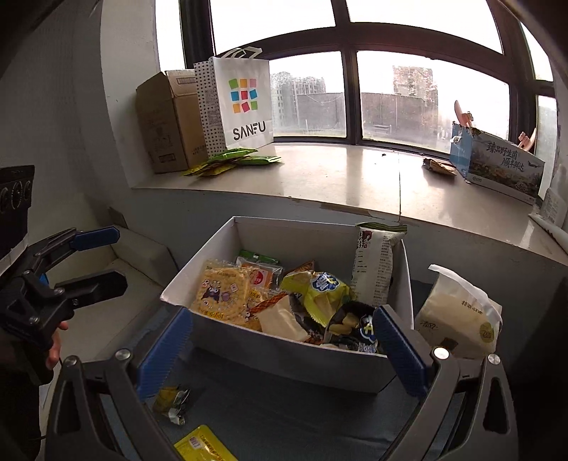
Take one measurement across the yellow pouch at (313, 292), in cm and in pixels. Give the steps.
Real size ≈ 5.3 cm
Edges: (303, 304), (331, 274)
Apparent size = √((331 - 303)² + (304 - 274)²) = 41 px
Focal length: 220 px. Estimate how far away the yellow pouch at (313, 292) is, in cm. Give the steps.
Depth = focal length · real size / apparent size = 220 · 5.3 / 41 = 28.4 cm
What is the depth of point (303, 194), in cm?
41.0
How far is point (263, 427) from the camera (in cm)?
20.1
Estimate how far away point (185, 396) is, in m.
0.233
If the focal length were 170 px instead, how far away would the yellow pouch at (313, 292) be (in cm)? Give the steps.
Depth = focal length · real size / apparent size = 170 · 5.3 / 41 = 22.0 cm
